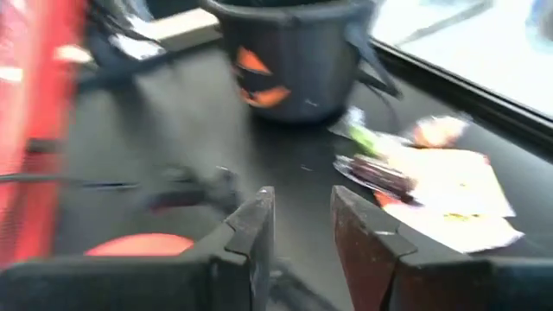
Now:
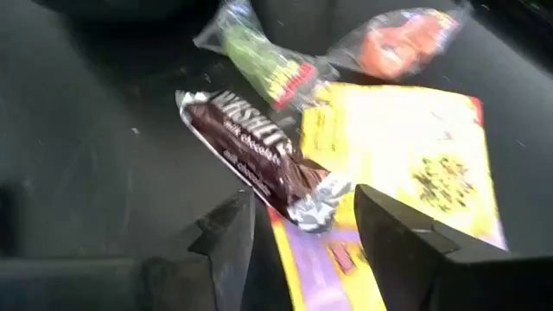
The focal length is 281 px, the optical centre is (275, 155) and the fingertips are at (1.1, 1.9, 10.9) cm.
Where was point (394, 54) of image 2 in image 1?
[434, 136]
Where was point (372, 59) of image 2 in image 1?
[422, 137]
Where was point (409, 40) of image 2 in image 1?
[441, 130]
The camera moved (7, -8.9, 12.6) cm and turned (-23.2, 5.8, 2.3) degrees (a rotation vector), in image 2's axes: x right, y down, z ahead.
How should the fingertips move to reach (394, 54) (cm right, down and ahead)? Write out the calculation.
Same point in image 1: (434, 136)
Lens distortion: small
Without the rotation = (434, 136) rotated by (23.2, -5.8, -2.3) degrees = (411, 9)
Parallax in y = 9 - 54 = -45 px
Pixels from centre = 9 - 155 = -146 px
Depth = (focal length * move down - pixels from centre * move ahead) / parallax = (281 * (-8.9) - (-146) * 12.6) / (-45) = (-2500.9 - (-1839.6)) / (-45) = -661.3 / (-45) = 14.7 cm
Right of the camera = (x - centre x) * depth / focal length = (394 - 275) * 14.7 / 281 = 6.2 cm
Down from the camera = (y - centre y) * depth / focal length = (54 - 155) * 14.7 / 281 = -5.3 cm
Offset = (right, down, depth) - fingertips = (6.2, -5.3, 14.7) - (1.1, 1.9, 10.9) = (5.1, -7.2, 3.8) cm
Between the fingers? no
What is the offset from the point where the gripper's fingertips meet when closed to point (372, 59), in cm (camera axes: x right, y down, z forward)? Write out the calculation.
Same point in image 1: (422, 137)
Lens distortion: small
Without the rotation = (422, 137) rotated by (23.2, -5.8, -2.3) degrees = (399, 11)
Parallax in y = 11 - 59 = -48 px
Pixels from centre = 11 - 155 = -144 px
Depth = (focal length * move down - pixels from centre * move ahead) / parallax = (281 * (-8.9) - (-144) * 12.6) / (-48) = (-2500.9 - (-1814.4)) / (-48) = -686.5 / (-48) = 14.3 cm
Right of the camera = (x - centre x) * depth / focal length = (372 - 275) * 14.3 / 281 = 4.9 cm
Down from the camera = (y - centre y) * depth / focal length = (59 - 155) * 14.3 / 281 = -4.9 cm
Offset = (right, down, depth) - fingertips = (4.9, -4.9, 14.3) - (1.1, 1.9, 10.9) = (3.8, -6.8, 3.4) cm
Between the fingers? no
